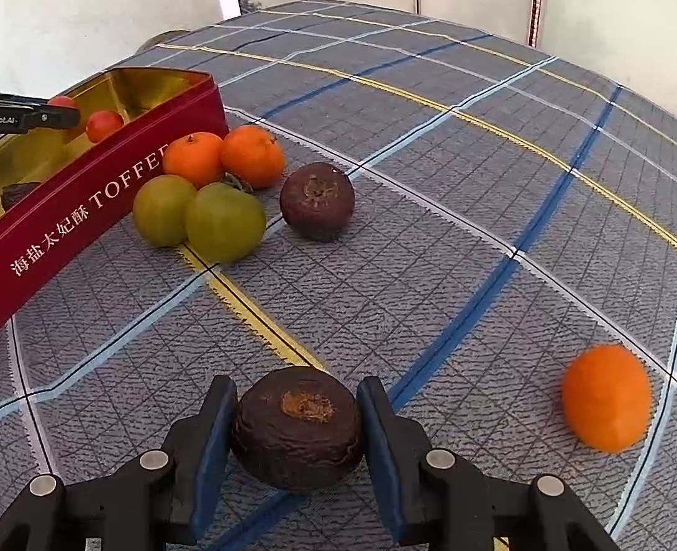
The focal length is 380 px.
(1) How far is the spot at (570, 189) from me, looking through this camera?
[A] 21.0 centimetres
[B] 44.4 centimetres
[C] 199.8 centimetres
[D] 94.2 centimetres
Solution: A
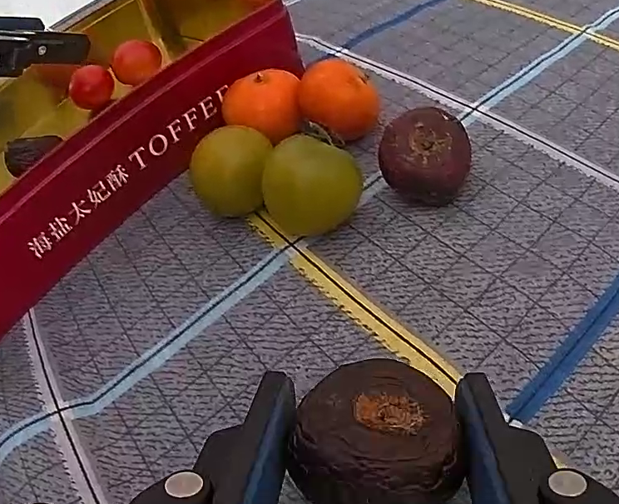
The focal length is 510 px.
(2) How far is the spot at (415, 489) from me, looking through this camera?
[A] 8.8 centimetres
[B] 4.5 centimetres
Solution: A
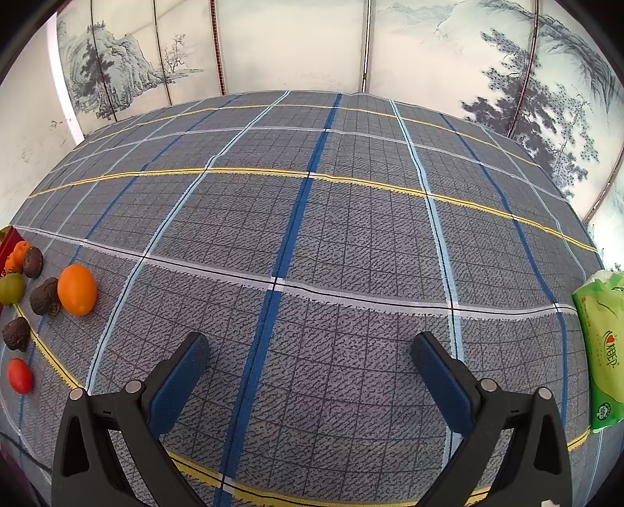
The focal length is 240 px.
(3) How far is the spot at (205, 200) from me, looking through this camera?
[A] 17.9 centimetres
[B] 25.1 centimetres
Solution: A
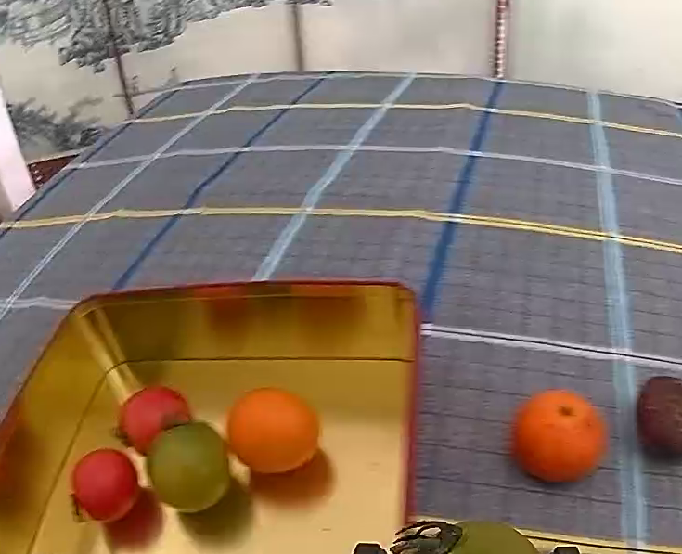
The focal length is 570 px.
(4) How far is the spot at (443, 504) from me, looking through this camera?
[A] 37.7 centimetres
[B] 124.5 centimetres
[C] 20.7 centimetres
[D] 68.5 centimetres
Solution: C
